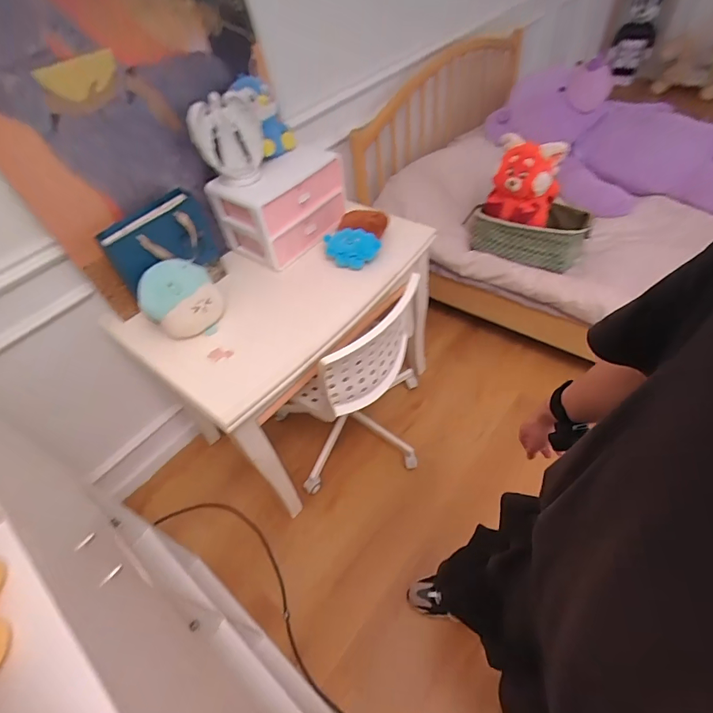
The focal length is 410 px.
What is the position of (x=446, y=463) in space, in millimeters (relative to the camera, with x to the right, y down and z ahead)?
(355, 423, 1619)

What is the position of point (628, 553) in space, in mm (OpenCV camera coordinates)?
(193, 140, 292)

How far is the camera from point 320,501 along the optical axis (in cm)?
153.1

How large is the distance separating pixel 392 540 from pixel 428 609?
0.954 feet

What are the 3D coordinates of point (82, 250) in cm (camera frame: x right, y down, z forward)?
(-74.1, -28.7, 111.0)

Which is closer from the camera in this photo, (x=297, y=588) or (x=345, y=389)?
(x=345, y=389)

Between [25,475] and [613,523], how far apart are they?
3.078 ft

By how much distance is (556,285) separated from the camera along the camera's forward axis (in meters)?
1.584

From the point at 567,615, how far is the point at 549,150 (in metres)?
1.578

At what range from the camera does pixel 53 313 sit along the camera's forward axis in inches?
47.12

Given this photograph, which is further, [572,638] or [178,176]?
[178,176]

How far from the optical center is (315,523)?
1.506 meters

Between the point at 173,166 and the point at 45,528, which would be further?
the point at 173,166

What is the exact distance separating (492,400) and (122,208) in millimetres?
1539

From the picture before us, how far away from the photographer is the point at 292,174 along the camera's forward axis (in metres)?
1.206

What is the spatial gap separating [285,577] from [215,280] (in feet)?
3.372

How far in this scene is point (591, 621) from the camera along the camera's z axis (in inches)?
12.57

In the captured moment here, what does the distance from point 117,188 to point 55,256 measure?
24.5 centimetres

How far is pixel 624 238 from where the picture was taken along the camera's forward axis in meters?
1.660

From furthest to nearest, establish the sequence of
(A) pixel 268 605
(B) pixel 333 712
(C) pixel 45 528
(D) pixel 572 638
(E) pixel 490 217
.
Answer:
(E) pixel 490 217 > (A) pixel 268 605 > (B) pixel 333 712 > (C) pixel 45 528 > (D) pixel 572 638

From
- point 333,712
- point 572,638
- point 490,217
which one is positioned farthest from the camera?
point 490,217

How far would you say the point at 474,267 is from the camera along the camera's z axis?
68.01 inches

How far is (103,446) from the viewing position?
4.881ft
